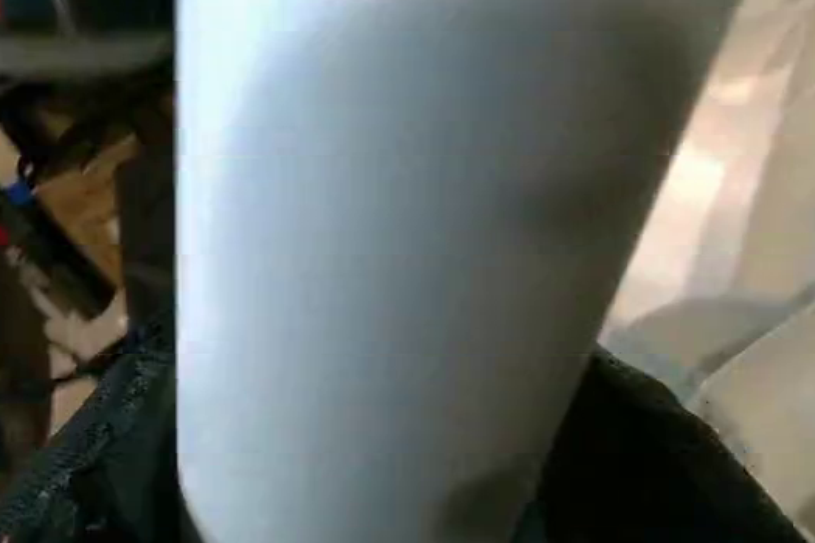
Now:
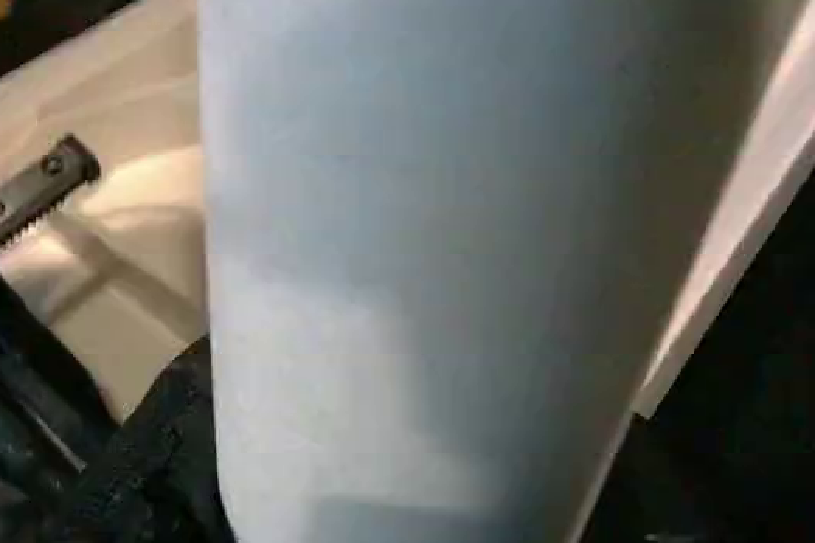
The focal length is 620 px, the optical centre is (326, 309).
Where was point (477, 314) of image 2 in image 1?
out of view
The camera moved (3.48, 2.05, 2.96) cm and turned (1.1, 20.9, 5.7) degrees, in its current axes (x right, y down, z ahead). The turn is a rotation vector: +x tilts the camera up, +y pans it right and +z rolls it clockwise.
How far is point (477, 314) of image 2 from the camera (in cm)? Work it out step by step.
Same point in image 1: out of view, so can't triangulate
Depth ≈ 4.8 cm
